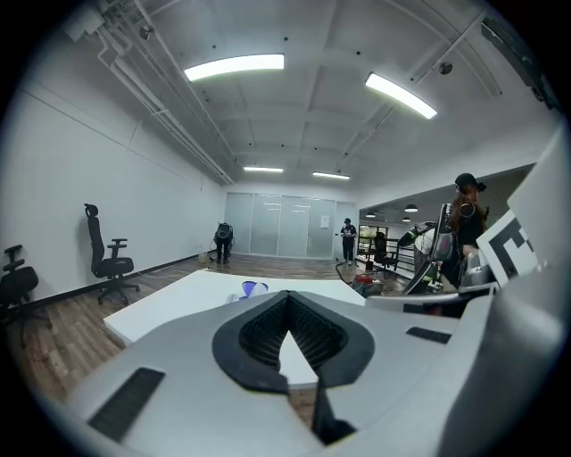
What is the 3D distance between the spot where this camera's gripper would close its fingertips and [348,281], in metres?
3.033

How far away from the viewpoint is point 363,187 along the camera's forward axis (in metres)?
4.673

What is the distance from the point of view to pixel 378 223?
5584 mm

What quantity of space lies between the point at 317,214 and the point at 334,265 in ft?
6.394

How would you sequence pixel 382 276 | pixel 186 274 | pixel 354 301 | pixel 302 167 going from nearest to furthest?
1. pixel 354 301
2. pixel 186 274
3. pixel 382 276
4. pixel 302 167

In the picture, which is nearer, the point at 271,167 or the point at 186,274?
the point at 186,274

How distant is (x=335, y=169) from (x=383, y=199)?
2089mm

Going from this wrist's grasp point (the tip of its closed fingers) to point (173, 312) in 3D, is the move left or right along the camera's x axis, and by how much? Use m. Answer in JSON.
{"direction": "left", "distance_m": 0.363}

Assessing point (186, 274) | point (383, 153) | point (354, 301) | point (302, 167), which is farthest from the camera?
point (302, 167)

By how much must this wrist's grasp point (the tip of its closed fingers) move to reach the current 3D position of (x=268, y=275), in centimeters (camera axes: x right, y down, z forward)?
(-37.7, 97.2, 269.1)

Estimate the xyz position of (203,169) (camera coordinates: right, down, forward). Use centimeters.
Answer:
(-249.5, -178.7, 353.7)

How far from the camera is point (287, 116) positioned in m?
2.573

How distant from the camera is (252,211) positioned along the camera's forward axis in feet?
15.814

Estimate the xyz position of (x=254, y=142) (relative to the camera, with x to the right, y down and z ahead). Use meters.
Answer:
(-0.975, -2.665, 3.729)

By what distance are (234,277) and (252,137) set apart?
409.9cm

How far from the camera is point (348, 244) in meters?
4.076

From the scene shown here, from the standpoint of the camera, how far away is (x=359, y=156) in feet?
12.704

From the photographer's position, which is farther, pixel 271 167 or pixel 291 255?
pixel 291 255

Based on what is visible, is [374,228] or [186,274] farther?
[374,228]

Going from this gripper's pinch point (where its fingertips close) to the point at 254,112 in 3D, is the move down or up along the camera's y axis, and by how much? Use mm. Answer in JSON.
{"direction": "up", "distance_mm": 2710}

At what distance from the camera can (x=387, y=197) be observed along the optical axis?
11.424ft

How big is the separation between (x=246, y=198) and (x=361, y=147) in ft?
13.839

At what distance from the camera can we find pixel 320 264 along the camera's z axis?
161.14 inches

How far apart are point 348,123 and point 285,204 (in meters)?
3.230

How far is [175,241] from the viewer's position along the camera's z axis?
8.560ft

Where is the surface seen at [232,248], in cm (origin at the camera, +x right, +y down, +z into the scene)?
(-196.0, 75.8, 469.9)

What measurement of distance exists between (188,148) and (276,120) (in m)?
2.165
